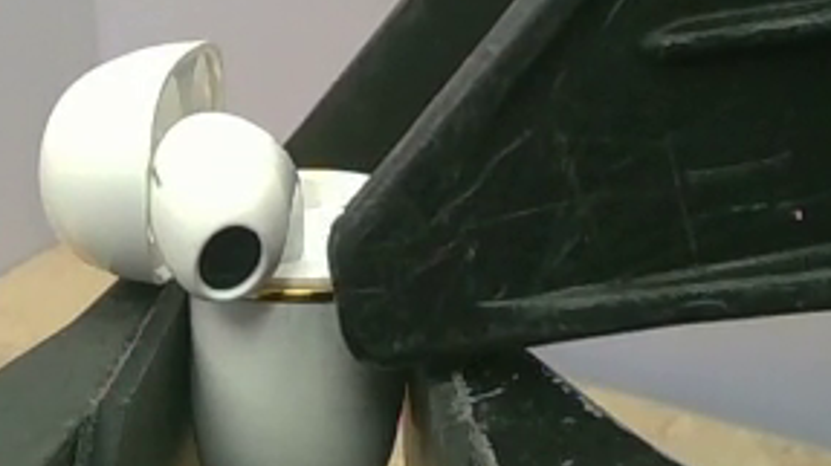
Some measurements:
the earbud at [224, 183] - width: 1.3 centimetres
